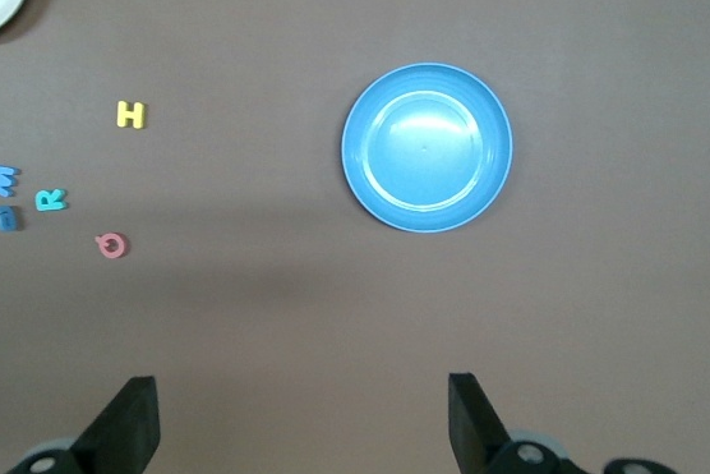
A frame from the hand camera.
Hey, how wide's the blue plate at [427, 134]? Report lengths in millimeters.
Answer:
196
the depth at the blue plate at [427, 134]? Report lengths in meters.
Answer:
0.591
